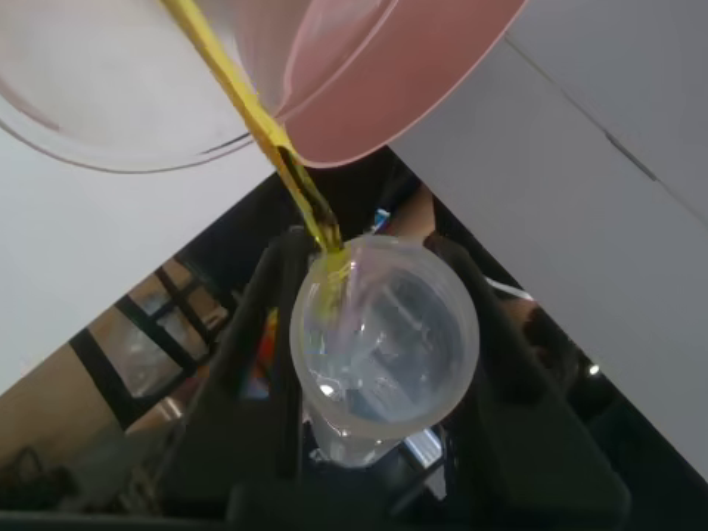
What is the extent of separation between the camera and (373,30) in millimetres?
238

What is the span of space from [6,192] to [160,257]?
0.486ft

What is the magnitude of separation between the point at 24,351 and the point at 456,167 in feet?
1.613

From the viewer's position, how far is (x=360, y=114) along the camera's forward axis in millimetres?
242

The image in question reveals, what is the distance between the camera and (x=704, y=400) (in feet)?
1.665

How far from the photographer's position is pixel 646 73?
30.0 cm

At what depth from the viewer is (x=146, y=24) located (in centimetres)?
18.3

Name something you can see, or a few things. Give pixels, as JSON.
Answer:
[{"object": "stream", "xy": [252, 127]}]

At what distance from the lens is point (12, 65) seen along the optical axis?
0.516ft

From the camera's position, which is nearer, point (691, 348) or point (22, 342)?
point (22, 342)

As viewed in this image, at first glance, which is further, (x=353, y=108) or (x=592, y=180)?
(x=592, y=180)

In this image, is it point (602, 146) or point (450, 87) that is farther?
point (602, 146)

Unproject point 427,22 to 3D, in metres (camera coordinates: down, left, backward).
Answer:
(-0.121, -0.036, -0.241)

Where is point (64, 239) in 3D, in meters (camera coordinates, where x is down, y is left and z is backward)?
(-0.014, 0.157, -0.249)

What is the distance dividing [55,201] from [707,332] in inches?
19.72

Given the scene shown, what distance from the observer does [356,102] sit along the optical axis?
0.242m

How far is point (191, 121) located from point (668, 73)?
273mm

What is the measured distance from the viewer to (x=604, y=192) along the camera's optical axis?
41.2 centimetres
